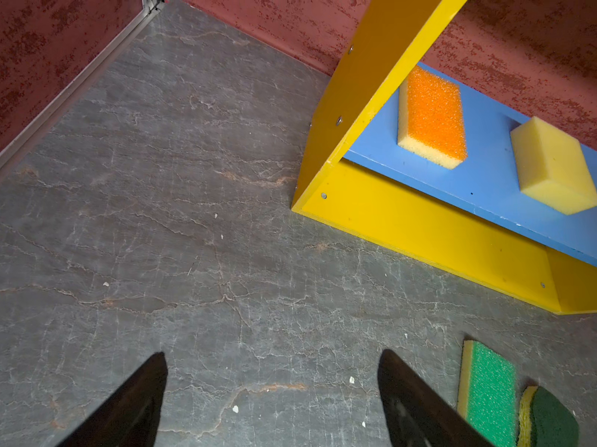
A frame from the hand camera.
Q: If the orange-topped sponge were slid sideways to the farther side edge of the photo, which edge would it reach, left or right?
A: left
Q: Would a small pan to the left move the orange-topped sponge closer to the edge of the picture?
A: yes
